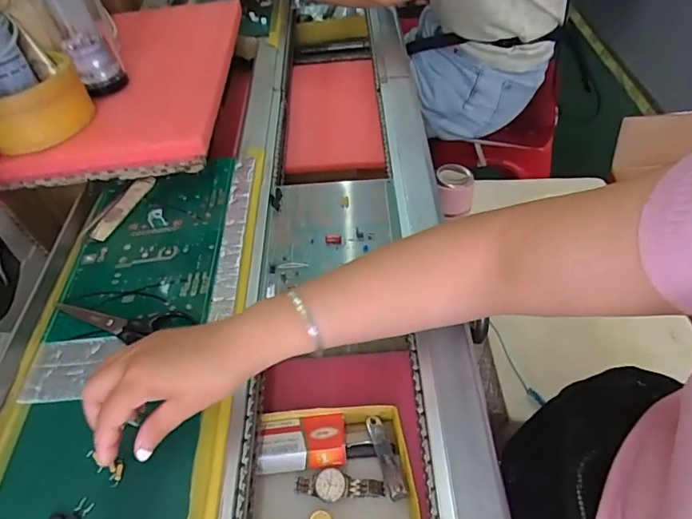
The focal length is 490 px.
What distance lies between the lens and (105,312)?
0.460 meters

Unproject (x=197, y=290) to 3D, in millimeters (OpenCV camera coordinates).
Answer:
(-142, 29, 466)

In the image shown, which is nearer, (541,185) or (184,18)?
(184,18)

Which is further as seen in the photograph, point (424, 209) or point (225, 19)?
point (225, 19)

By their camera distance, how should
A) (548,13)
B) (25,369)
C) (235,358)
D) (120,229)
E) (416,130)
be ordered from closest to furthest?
1. (235,358)
2. (25,369)
3. (120,229)
4. (416,130)
5. (548,13)

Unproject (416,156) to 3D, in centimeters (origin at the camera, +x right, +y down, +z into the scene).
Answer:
(8.5, -12.4, 58.3)

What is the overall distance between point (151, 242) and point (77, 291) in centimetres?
8.5

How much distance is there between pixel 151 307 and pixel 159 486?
16.4cm

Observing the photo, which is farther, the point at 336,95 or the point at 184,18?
the point at 336,95

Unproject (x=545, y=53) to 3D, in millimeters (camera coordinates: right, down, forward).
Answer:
(384, -396, 939)

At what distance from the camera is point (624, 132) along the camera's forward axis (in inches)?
42.91

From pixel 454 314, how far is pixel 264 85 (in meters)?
0.474

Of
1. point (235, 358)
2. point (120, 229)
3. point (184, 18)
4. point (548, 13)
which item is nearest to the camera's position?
point (235, 358)

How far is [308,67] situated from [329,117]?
0.314 ft

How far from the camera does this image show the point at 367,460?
0.449m

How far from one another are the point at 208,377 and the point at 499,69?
0.857 metres

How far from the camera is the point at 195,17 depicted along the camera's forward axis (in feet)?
2.393

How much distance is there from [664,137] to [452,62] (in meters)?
0.520

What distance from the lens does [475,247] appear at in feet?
1.171

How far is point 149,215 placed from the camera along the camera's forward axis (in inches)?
21.28

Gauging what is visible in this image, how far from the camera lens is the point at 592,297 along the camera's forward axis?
0.331m

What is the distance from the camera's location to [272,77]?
28.75 inches

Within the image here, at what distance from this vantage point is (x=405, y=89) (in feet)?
2.287
